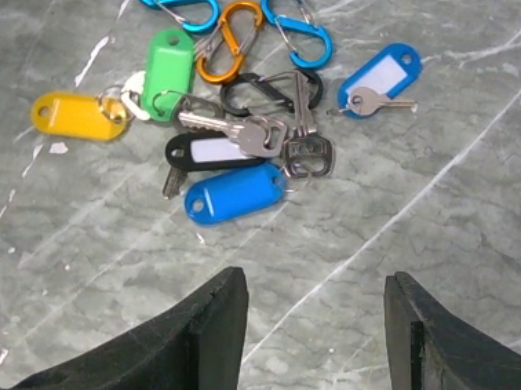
[request] In the camera image, which way should you not move to go from the green key at [170, 53] toward the yellow key at [64, 115], right or left?
[reply] Right.
[request] A speaker who always confuses left and right asks for 'the right one' of the green key at [170, 53] and the yellow key at [64, 115] in this picture. Which do they actually want, the green key at [170, 53] or the yellow key at [64, 115]?
[reply] The yellow key.
